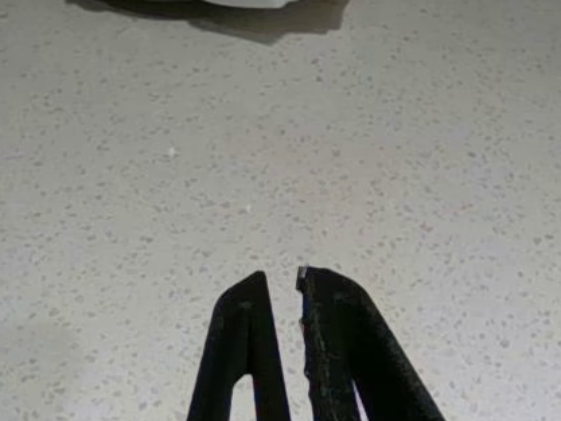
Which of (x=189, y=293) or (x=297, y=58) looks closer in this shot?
(x=189, y=293)

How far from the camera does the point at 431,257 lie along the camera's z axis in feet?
1.260

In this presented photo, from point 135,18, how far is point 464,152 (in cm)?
19.9

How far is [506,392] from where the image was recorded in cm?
33.9

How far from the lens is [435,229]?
1.296 ft

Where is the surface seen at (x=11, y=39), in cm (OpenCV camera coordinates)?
(-14.9, -9.3, 48.2)

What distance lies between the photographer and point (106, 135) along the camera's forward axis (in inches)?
17.01

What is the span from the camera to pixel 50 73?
0.463 meters

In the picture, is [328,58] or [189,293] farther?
[328,58]

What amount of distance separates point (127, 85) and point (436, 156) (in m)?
0.162

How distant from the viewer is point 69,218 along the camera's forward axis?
395mm

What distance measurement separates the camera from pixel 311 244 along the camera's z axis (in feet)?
1.272

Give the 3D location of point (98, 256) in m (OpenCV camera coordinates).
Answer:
(-0.081, 0.021, 0.380)

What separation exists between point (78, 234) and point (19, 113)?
0.091 meters

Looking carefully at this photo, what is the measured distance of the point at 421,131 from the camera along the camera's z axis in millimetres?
438

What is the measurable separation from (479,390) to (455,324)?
0.032 metres

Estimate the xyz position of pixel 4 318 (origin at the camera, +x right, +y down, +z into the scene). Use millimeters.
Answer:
(-117, 45, 356)

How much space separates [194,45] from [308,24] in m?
0.064

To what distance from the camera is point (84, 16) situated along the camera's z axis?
0.496 meters

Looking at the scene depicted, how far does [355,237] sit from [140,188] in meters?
0.103
